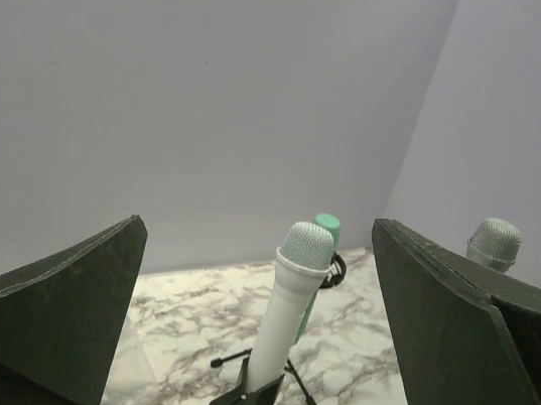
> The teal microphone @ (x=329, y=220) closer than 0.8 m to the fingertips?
yep
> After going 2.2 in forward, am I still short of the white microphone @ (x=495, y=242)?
yep
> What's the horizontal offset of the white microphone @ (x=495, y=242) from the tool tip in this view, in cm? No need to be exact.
right 23 cm
